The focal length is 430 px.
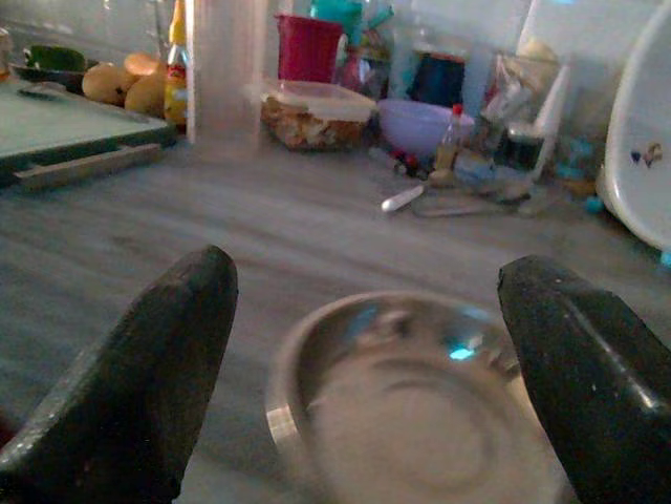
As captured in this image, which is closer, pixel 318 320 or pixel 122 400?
pixel 122 400

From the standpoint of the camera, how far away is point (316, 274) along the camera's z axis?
0.29 meters

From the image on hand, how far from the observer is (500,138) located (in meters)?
0.60

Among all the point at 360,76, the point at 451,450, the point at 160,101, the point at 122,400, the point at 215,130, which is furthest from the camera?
the point at 360,76

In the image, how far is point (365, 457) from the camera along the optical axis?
0.17m

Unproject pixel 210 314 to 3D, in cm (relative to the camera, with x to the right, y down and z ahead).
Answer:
(-2.4, 1.3, 8.0)

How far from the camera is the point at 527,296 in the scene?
0.09 metres

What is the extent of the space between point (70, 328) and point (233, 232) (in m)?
0.14

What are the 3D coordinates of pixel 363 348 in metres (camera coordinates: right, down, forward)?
(0.015, 0.054, 0.226)

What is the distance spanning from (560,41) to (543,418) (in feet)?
2.33

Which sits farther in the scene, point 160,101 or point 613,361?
point 160,101

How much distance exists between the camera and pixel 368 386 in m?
0.21

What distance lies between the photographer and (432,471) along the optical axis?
0.565ft

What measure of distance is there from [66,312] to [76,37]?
1.04 metres

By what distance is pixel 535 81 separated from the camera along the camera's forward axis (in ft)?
1.99

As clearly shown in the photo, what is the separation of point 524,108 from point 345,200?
0.36 meters

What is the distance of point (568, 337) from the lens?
0.07 meters
